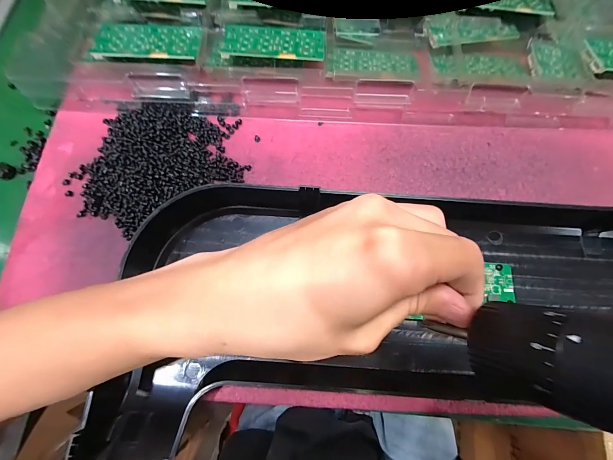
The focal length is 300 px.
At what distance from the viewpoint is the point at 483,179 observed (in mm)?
276

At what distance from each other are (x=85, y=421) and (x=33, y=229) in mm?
168

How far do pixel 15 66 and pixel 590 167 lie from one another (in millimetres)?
537

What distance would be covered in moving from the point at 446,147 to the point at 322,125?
0.120m

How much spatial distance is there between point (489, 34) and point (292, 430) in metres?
0.480

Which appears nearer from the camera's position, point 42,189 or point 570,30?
point 42,189

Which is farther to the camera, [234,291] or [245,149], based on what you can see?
[245,149]

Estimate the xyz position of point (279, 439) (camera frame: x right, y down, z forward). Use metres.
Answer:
(-0.030, 0.233, 0.335)

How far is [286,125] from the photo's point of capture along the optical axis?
288mm

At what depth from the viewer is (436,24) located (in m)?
0.301

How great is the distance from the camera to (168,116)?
280 millimetres

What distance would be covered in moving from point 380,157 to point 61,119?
0.994 ft

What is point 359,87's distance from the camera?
26.5 centimetres

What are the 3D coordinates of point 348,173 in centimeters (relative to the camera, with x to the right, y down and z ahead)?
(3.9, -5.2, 27.4)

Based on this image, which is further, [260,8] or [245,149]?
[260,8]

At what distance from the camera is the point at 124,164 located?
0.833 feet

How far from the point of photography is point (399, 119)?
0.951 ft

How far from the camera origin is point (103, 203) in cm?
25.6

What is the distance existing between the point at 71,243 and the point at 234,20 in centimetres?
25.3

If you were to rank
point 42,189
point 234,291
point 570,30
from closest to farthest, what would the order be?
1. point 234,291
2. point 42,189
3. point 570,30

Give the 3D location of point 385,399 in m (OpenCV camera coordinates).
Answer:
(0.058, 0.125, 0.221)

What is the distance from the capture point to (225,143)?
28.0 centimetres

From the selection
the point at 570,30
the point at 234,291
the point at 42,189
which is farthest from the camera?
the point at 570,30
